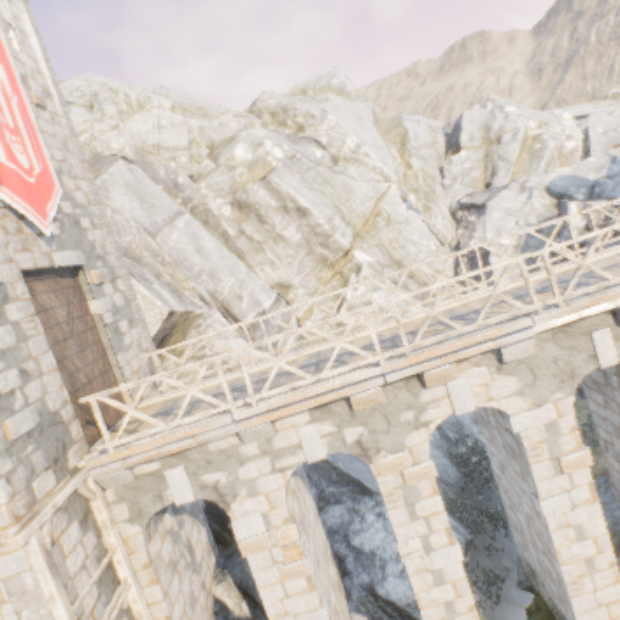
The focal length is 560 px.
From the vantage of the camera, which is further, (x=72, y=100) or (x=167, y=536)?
(x=72, y=100)

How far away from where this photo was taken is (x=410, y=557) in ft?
37.6

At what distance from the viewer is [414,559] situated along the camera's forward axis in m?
11.5

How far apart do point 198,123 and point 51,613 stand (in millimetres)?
23729

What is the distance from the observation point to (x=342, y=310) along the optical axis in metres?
25.6

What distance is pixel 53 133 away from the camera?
15.1 metres

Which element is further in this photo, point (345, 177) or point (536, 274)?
point (345, 177)

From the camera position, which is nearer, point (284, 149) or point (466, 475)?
point (466, 475)

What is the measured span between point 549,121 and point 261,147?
17.0m

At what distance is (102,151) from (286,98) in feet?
42.5

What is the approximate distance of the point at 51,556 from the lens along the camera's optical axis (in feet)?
30.7

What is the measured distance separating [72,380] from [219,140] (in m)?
18.6

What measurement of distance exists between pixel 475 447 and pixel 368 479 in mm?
5620

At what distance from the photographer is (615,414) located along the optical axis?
13.7m

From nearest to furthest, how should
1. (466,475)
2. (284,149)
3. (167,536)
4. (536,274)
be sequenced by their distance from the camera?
(167,536) → (536,274) → (466,475) → (284,149)

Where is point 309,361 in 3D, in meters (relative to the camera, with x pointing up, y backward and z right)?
(-1.22, -13.53, -0.02)

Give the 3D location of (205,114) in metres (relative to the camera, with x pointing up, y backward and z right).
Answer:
(11.00, -31.21, -5.83)

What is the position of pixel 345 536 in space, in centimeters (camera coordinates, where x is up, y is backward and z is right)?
(-668, -1675, 107)

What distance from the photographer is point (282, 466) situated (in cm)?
1125

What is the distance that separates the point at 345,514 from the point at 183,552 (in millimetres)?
5715

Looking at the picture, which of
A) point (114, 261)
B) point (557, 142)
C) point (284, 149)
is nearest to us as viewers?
point (114, 261)

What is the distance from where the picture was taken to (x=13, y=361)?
10028mm

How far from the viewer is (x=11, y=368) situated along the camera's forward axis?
9913mm
